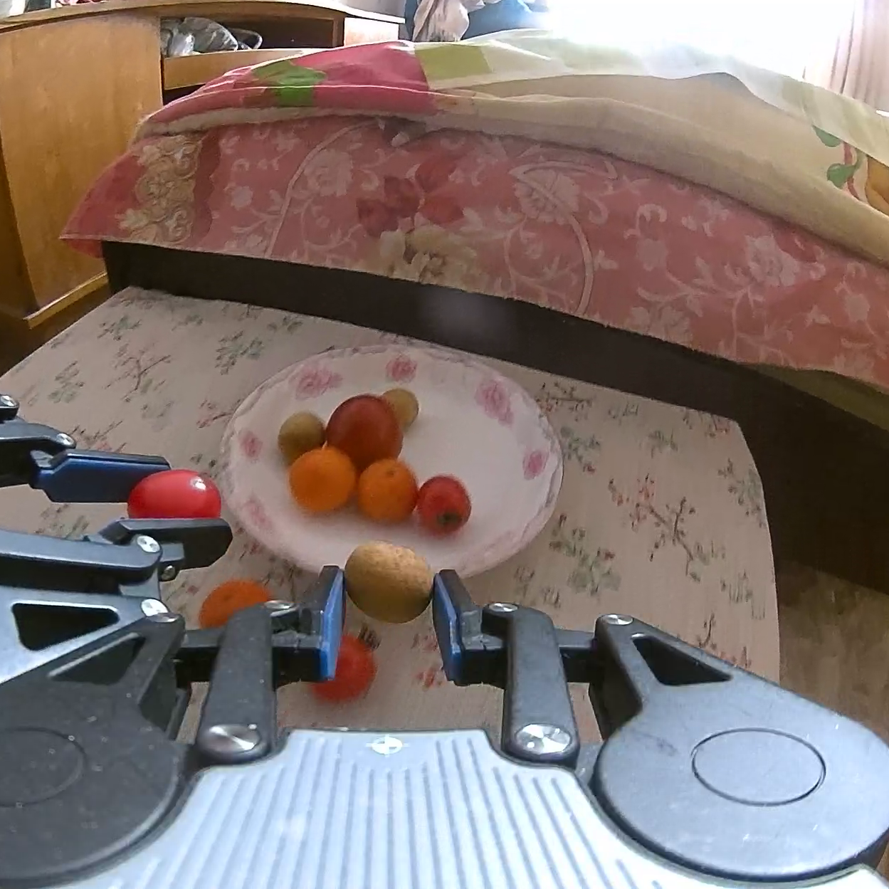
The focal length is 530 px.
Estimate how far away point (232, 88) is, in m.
0.352
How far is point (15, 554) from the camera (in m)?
0.096
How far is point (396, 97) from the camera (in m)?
0.302
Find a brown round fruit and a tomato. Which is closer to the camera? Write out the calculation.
Brown round fruit: at (363, 428), depth: about 27.9 cm
Tomato: at (165, 495), depth: about 17.0 cm
Compare the depths: 17.0 < 27.9
Closer: tomato
